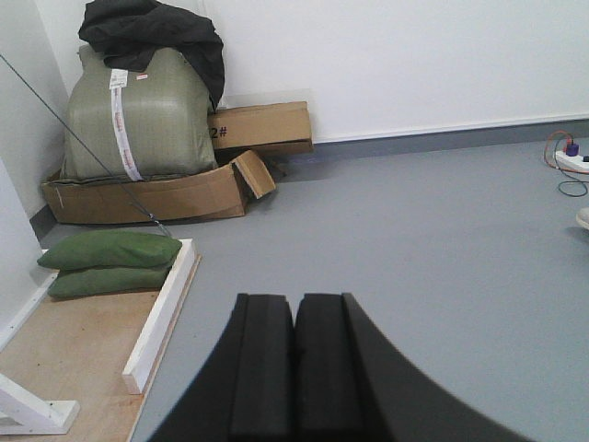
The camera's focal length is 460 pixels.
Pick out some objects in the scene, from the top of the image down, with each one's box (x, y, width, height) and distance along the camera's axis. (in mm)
- black jacket: [78, 0, 147, 108]; 1934 mm
- green sandbag: [60, 45, 156, 136]; 1882 mm
- cardboard box: [208, 101, 105, 55]; 2129 mm
- cardboard box: [41, 151, 235, 73]; 1974 mm
- green sandbag: [38, 229, 143, 42]; 1575 mm
- wooden platform: [0, 255, 200, 187]; 1402 mm
- green sandbag: [48, 266, 121, 32]; 1600 mm

